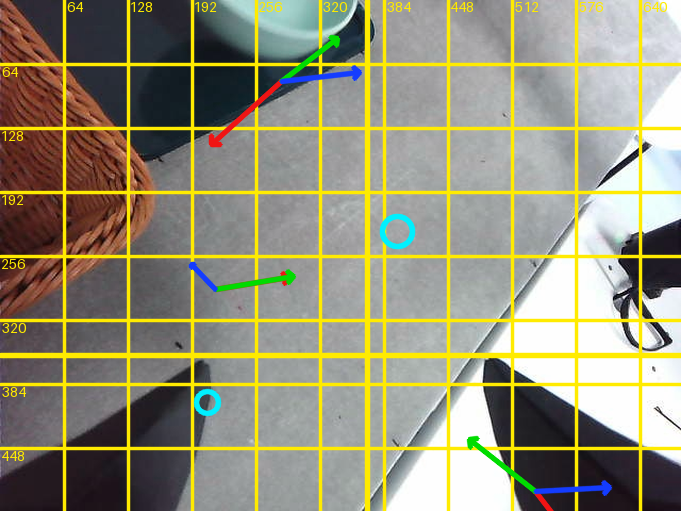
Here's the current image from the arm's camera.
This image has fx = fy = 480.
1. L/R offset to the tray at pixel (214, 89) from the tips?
Left 9.8 cm.
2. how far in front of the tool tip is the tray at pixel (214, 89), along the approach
26.6 cm.
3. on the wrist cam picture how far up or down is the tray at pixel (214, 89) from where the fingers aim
Up 6.1 cm.
